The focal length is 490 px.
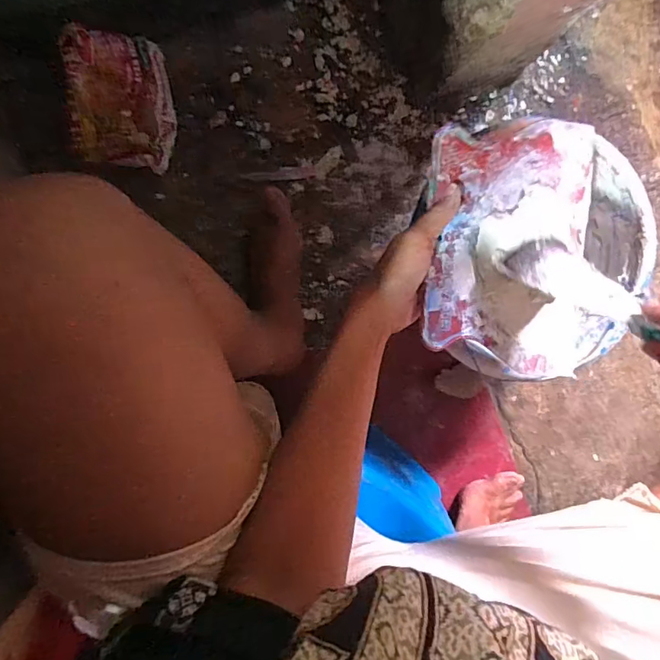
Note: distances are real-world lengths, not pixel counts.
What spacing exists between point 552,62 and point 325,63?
0.308m

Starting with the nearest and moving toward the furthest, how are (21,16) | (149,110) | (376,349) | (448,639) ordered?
(448,639) < (376,349) < (21,16) < (149,110)

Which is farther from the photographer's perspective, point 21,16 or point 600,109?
point 600,109

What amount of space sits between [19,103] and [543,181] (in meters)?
0.486

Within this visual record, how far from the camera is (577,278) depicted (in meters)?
0.360

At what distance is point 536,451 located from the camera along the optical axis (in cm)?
68.3

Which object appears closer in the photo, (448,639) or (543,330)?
(448,639)

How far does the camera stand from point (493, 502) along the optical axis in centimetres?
65.3

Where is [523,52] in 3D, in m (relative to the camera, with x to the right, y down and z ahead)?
(0.214, -0.307, 0.540)

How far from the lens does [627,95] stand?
67.6 centimetres

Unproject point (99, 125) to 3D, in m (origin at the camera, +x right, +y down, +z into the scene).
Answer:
(-0.248, -0.220, 0.527)

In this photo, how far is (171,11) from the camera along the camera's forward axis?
553 millimetres

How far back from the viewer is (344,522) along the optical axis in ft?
1.086

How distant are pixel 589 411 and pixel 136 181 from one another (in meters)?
0.667

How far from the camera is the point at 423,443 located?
2.186 ft

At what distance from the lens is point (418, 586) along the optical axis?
0.847 ft

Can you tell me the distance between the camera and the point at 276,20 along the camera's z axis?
58.8cm

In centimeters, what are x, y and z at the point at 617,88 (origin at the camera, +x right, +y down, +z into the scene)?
(39.8, -33.4, 67.6)

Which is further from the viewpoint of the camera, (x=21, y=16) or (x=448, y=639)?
(x=21, y=16)

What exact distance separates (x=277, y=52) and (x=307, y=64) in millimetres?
38

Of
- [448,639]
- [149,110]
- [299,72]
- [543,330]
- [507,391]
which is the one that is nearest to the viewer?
[448,639]

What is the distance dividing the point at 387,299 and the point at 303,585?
0.669ft

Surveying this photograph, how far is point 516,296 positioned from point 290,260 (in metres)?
0.295
